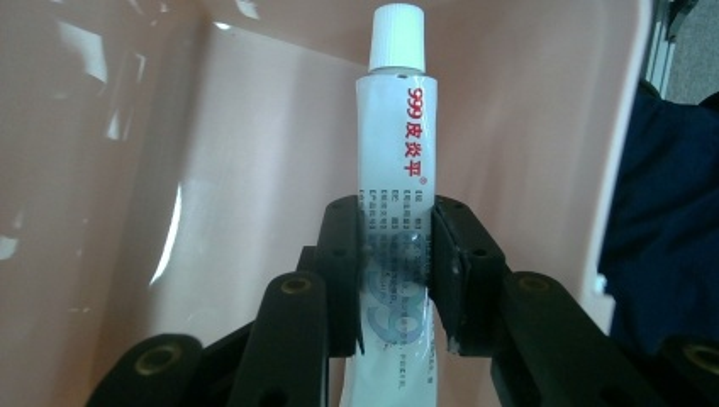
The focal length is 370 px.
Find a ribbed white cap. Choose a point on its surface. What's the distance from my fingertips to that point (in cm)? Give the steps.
Where the fingertips would meet: at (391, 228), depth ≈ 11.4 cm
Ribbed white cap: at (397, 29), depth ≈ 9.8 cm
Ahead = object depth - fingertip depth = 9.8 - 11.4 = -1.6 cm
Right of the fingertips ≈ 0.0 cm
Down from the fingertips ≈ -5.4 cm
Distance = √(ahead² + right² + down²) = √((-1.6)² + 0.0² + (-5.4)²) = 5.6 cm
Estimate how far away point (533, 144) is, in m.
0.124
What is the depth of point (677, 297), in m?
0.271
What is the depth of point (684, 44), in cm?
108.3
